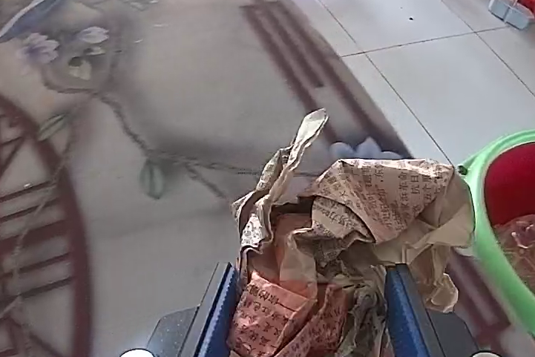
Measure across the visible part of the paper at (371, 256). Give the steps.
True size ≈ 5.8 cm
Edges: (240, 250), (446, 260)
Size in pixels = sqrt((446 - 240)^2 + (260 - 250)^2) = 206 px
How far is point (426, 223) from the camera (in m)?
0.122
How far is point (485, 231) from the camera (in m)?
0.323
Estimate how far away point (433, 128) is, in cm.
141.5
